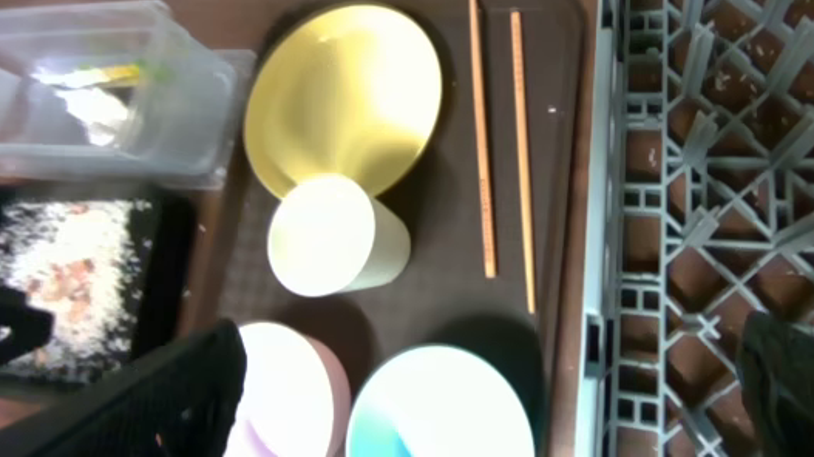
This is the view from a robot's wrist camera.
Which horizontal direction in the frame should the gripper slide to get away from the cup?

right

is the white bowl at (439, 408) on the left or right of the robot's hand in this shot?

left

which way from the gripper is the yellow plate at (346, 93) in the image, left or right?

left

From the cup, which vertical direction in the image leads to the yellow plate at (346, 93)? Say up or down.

up

